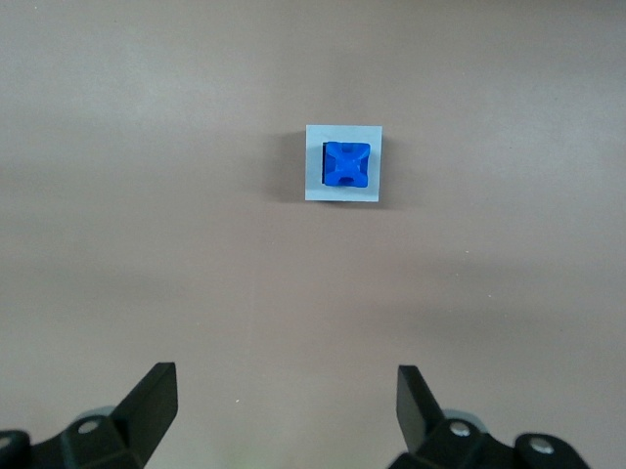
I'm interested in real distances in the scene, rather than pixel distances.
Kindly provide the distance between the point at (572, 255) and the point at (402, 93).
0.348 meters
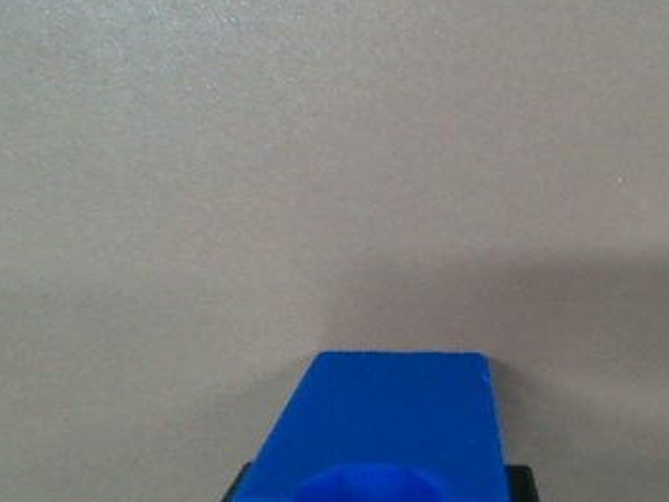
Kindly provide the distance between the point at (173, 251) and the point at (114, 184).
0.023 meters
